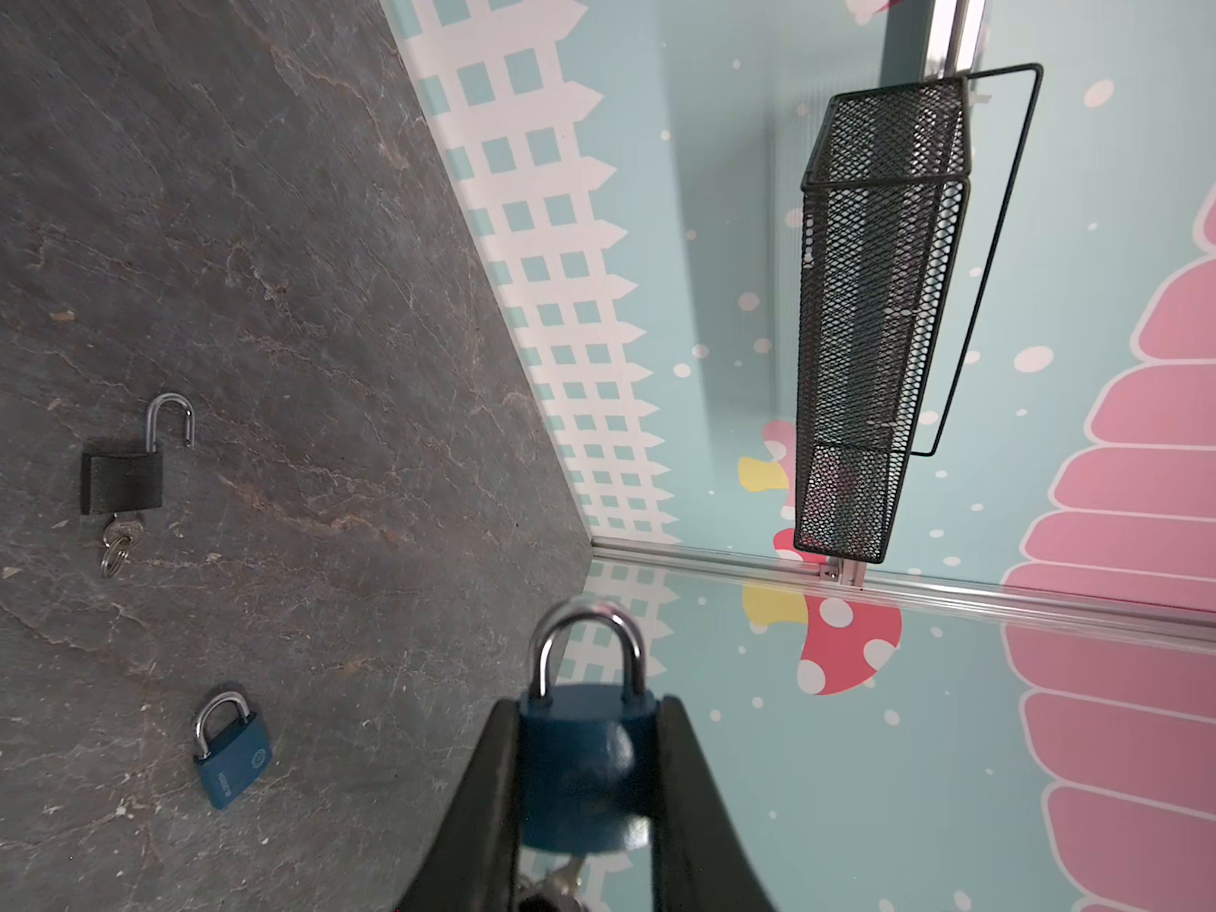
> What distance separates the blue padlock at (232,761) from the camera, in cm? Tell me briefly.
Along the camera's viewing axis, the blue padlock at (232,761) is 31.3 cm out.
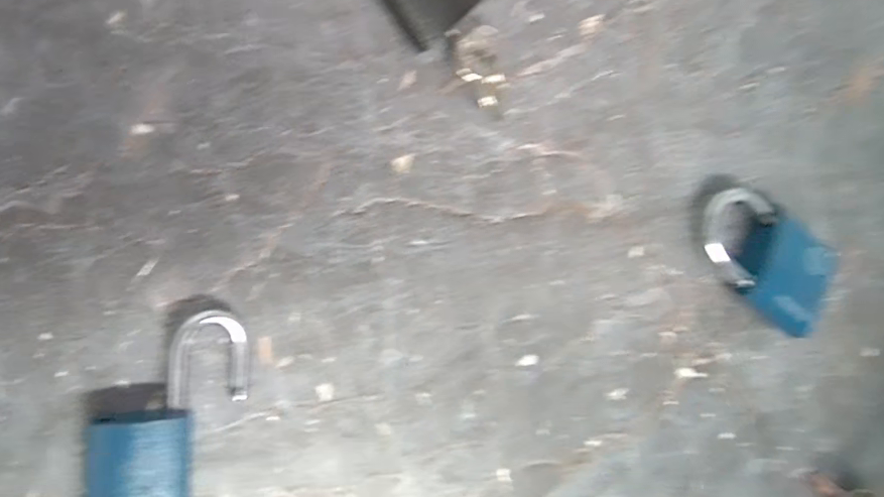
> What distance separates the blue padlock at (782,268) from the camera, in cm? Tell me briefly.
Along the camera's viewing axis, the blue padlock at (782,268) is 25.8 cm out.
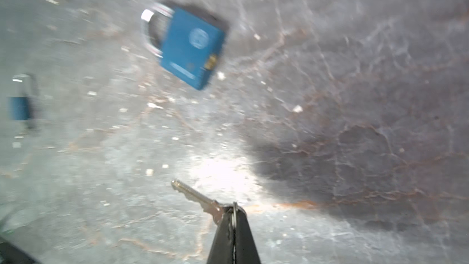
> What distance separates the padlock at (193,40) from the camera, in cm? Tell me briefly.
Along the camera's viewing axis, the padlock at (193,40) is 11.3 cm out.
